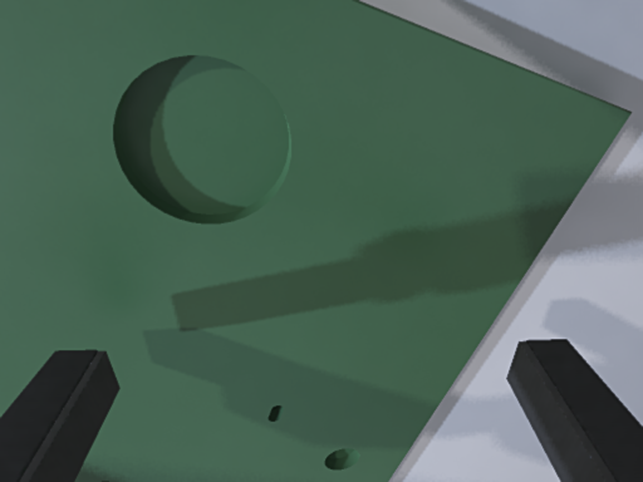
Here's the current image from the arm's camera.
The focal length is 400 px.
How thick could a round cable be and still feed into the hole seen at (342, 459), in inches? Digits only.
0.5
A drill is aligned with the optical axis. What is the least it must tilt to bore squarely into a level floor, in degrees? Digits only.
32
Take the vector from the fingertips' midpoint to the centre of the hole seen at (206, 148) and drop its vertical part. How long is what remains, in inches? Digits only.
1.9
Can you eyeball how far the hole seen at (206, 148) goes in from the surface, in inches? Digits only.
0.2
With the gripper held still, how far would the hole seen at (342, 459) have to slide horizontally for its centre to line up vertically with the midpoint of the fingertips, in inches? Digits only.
3.0
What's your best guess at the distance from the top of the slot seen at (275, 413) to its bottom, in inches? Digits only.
0.2
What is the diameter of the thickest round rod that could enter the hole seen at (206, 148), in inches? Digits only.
1.4
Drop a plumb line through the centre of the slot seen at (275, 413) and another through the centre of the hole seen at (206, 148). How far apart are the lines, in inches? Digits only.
3.5
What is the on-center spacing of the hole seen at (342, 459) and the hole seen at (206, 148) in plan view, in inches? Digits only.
4.9
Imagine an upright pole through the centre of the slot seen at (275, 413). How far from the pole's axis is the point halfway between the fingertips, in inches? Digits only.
1.8
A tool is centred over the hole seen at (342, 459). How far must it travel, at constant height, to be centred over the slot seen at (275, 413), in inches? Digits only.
1.6
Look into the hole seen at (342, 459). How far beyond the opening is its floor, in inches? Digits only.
0.2
